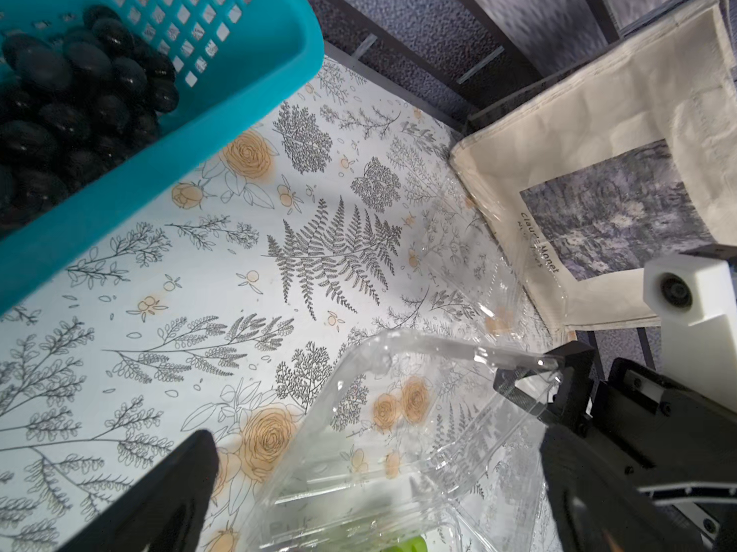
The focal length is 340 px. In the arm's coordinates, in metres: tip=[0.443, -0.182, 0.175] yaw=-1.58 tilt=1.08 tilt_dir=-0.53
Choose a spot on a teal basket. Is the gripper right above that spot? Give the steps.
Teal basket: at (222, 11)
Spot straight below the gripper: (200, 424)
Error right in the picture ≈ -0.051 m (as if seen from straight overhead; perspective puts the point's pixel right of the landing spot)
Error up in the picture ≈ 0.206 m
Picture right, in the arm's axes = (cos(yaw), sin(yaw)) = (cos(-1.58), sin(-1.58)) = (-0.009, -1.000)
Picture up, in the arm's axes = (-sin(yaw), cos(yaw)) = (1.000, -0.009)
Move = error right × picture right + error up × picture up = -0.051 × (-0.009, -1.000) + 0.206 × (1.000, -0.009) = (0.206, 0.049) m
Target = tip + move = (0.443, -0.182) + (0.206, 0.049) = (0.649, -0.133) m
Length of the move = √(0.206² + 0.049²) = 0.212 m
Lined up (within 0.02 m)? 0.212 ≥ 0.02, so no
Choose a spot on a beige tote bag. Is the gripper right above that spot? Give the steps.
Beige tote bag: at (619, 174)
Spot straight below the gripper: (200, 424)
Error right in the picture ≈ 0.333 m
Error up in the picture ≈ 0.225 m
Picture right, in the arm's axes = (cos(yaw), sin(yaw)) = (cos(-1.58), sin(-1.58)) = (-0.009, -1.000)
Picture up, in the arm's axes = (-sin(yaw), cos(yaw)) = (1.000, -0.009)
Move = error right × picture right + error up × picture up = 0.333 × (-0.009, -1.000) + 0.225 × (1.000, -0.009) = (0.222, -0.335) m
Target = tip + move = (0.443, -0.182) + (0.222, -0.335) = (0.665, -0.517) m
Length of the move = √(0.222² + (-0.335)²) = 0.402 m
Lined up (within 0.02 m)? 0.402 ≥ 0.02, so no
